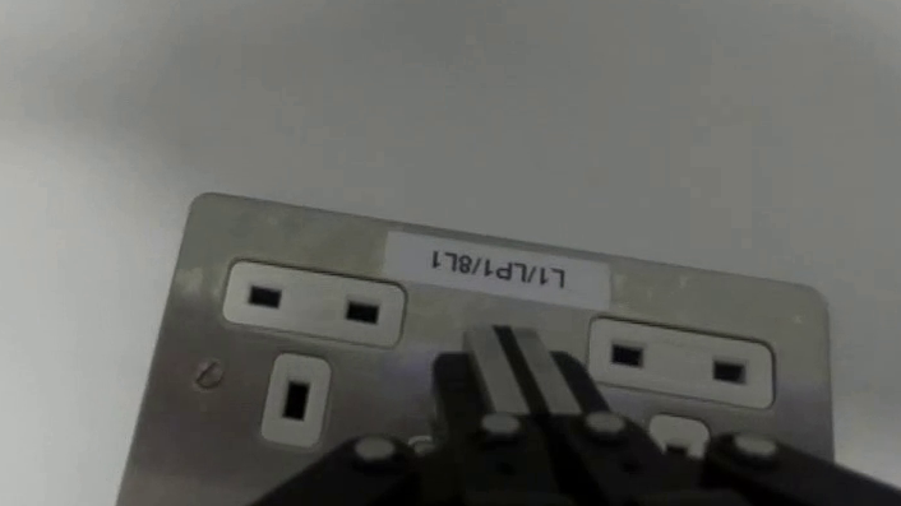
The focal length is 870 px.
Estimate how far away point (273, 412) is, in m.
0.186
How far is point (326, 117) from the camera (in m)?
0.215
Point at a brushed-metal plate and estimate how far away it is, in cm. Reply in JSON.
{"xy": [204, 465], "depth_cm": 18.2}
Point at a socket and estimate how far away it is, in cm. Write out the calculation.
Position in the image: (646, 357)
Edge pixels: (589, 347), (774, 378)
Size in the image = sqrt((774 - 589)^2 + (378 - 347)^2) = 188 px
True size: about 4.0 cm
Distance from the camera = focal length * true size / size in the image = 870 * 4.0 / 188 = 18.5 cm
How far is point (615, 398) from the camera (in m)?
0.187
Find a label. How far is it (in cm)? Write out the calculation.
Position in the image: (437, 261)
Edge pixels: (384, 252), (611, 288)
Size in the image = sqrt((611 - 384)^2 + (288 - 252)^2) = 230 px
True size: about 5.2 cm
Distance from the camera = focal length * true size / size in the image = 870 * 5.2 / 230 = 19.7 cm
